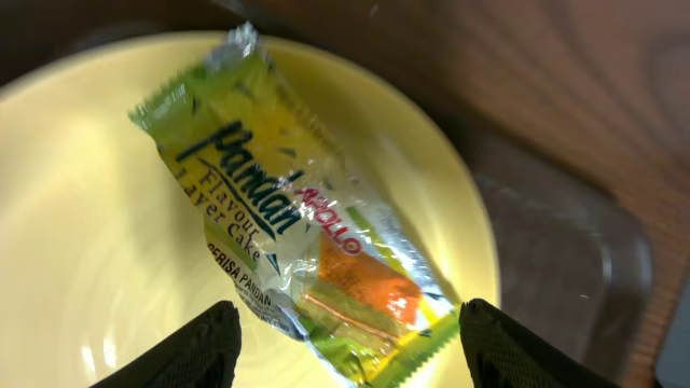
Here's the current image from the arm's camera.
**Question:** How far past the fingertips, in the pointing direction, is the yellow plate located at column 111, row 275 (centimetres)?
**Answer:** 1.7 cm

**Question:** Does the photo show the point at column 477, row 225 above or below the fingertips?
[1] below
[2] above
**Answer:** [2] above

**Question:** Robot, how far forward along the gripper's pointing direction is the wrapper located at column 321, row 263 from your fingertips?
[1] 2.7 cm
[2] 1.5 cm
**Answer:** [1] 2.7 cm

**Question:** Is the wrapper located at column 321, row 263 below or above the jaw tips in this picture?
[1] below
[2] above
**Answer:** [2] above

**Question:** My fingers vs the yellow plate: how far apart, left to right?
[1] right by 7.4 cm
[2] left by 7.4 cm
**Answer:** [2] left by 7.4 cm

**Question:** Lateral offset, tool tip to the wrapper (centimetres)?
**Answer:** left by 0.8 cm

